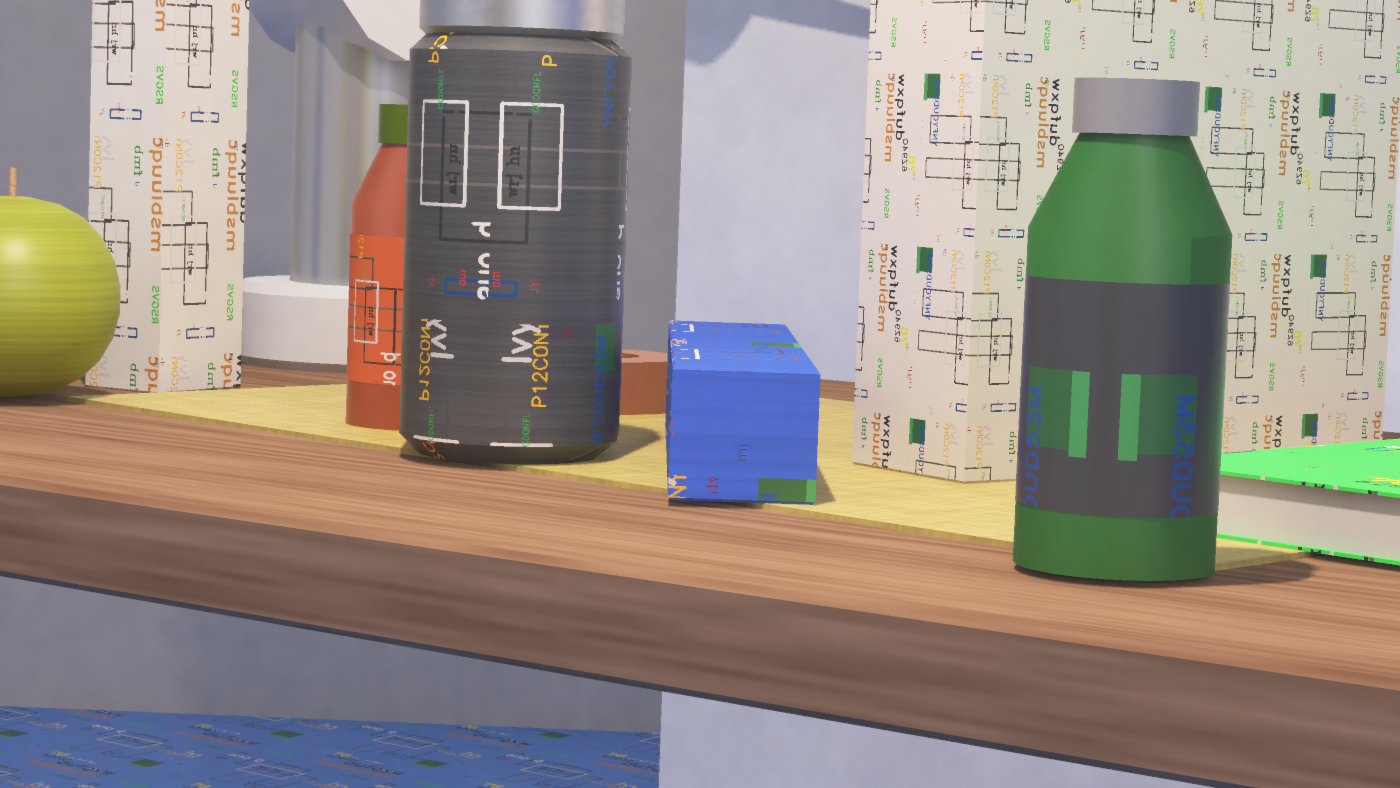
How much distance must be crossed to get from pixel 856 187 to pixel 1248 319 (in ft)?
2.010

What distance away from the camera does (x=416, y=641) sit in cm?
72.7

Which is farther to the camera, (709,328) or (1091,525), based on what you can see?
(709,328)

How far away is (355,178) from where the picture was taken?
121.7 centimetres

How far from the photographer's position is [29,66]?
144.29 inches

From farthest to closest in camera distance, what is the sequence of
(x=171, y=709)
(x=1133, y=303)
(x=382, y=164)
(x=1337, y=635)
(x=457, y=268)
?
(x=171, y=709) → (x=382, y=164) → (x=457, y=268) → (x=1133, y=303) → (x=1337, y=635)

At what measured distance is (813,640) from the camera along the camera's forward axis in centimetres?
65.7

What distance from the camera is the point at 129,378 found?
1088mm

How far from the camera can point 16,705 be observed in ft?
12.257

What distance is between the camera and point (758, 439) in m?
0.804

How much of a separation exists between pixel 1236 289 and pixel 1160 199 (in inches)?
10.13

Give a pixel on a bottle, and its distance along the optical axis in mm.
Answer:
(1124, 345), 681 mm

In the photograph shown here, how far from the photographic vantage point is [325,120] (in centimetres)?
121.9

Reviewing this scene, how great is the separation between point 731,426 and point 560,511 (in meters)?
0.054

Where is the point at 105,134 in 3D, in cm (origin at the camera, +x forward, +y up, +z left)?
(108.7, 9.7, 22.2)

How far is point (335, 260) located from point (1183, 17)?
1.452 feet

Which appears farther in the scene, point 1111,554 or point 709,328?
point 709,328

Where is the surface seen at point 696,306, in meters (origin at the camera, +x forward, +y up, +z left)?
(1.600, 0.048, 0.002)
